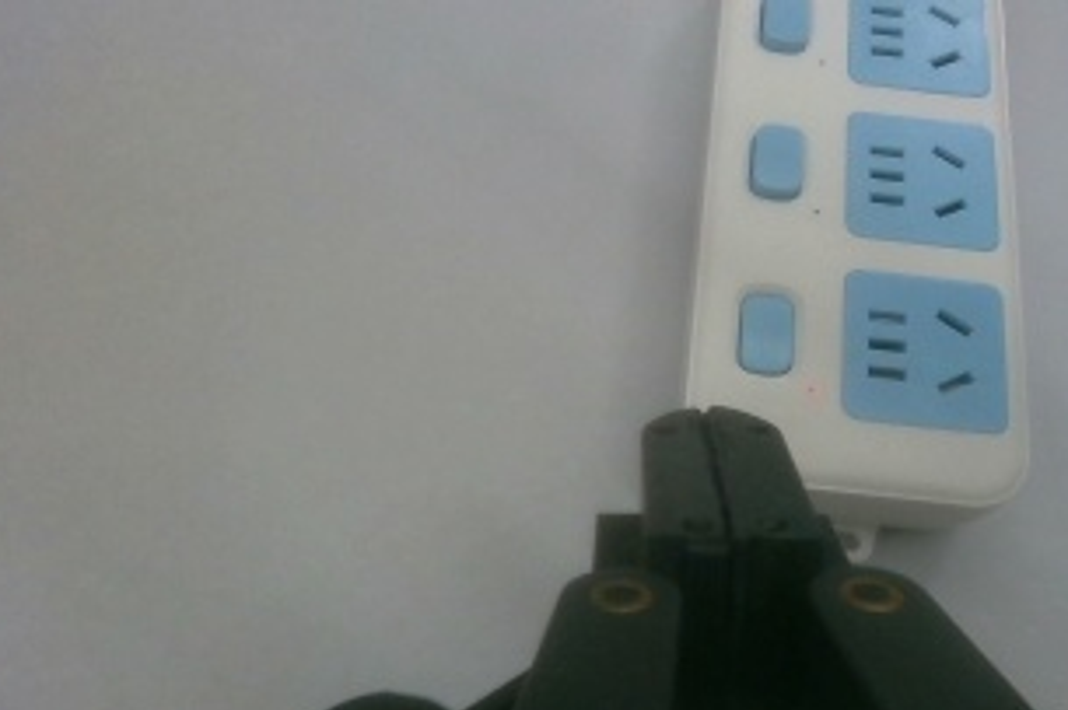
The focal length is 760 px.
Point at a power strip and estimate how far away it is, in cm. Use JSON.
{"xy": [849, 246], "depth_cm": 16.5}
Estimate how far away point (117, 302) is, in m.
0.19
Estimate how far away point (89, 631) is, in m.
0.16
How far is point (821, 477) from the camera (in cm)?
15.0
